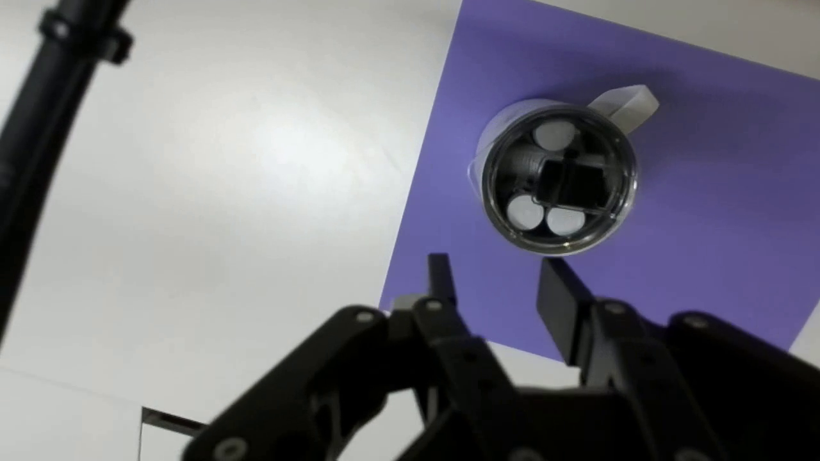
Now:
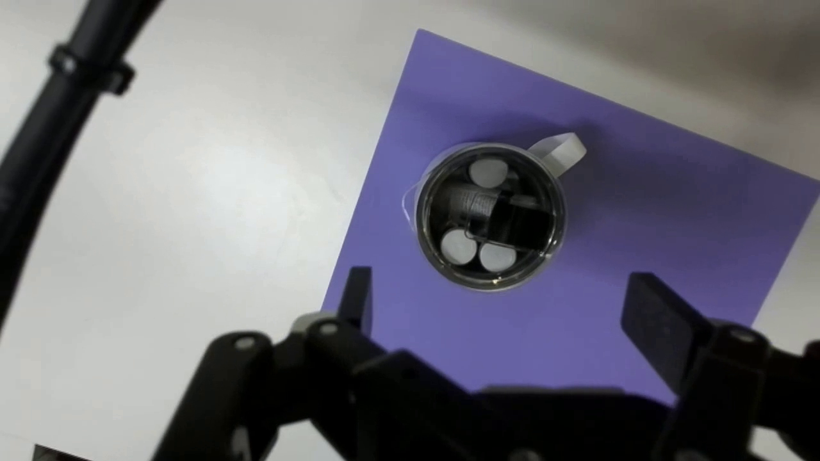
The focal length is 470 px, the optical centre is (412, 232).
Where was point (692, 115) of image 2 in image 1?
[780, 49]
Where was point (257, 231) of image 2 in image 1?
[320, 202]
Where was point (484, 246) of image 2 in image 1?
[551, 210]
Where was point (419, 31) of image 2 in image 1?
out of view
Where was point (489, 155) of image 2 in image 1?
[555, 116]
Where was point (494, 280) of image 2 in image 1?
[565, 244]
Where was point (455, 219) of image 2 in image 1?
[521, 185]
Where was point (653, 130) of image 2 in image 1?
[734, 70]
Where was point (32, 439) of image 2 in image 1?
[138, 397]
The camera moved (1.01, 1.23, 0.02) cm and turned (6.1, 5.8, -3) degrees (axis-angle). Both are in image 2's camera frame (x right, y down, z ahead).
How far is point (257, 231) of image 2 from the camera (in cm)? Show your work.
Same point in image 1: (320, 202)
Lens distortion: small
Without the rotation = (320, 202) rotated by (-6.1, -5.8, 3) degrees = (270, 246)
Shift in y = 246 - 231 = 15 px
Pixels from centre = 246 - 232 = 14 px
Depth = (focal length * move down - pixels from centre * move ahead) / shift = (470 * 1.23 - 14 * 0.02) / 15 = (578.1 - 0.28) / 15 = 577.82 / 15 = 38.5 cm
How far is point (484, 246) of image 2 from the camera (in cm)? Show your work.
Same point in image 1: (551, 210)
Lens distortion: small
Without the rotation = (551, 210) rotated by (-6.1, -5.8, 3) degrees = (500, 266)
Shift in y = 266 - 246 = 20 px
Pixels from centre = 266 - 232 = 34 px
Depth = (focal length * move down - pixels from centre * move ahead) / shift = (470 * 1.23 - 34 * 0.02) / 20 = (578.1 - 0.68) / 20 = 577.42 / 20 = 28.9 cm
